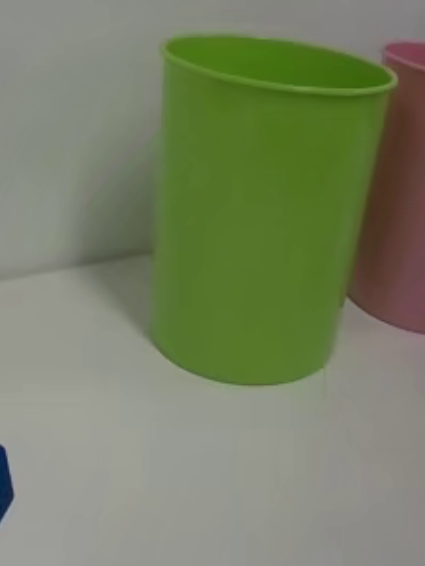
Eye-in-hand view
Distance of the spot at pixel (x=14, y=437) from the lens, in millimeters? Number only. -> 430
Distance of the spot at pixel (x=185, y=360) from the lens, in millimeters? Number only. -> 513
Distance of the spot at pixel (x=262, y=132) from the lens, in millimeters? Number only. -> 424
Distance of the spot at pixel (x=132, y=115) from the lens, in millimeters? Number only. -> 588
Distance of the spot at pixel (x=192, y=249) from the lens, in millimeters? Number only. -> 476
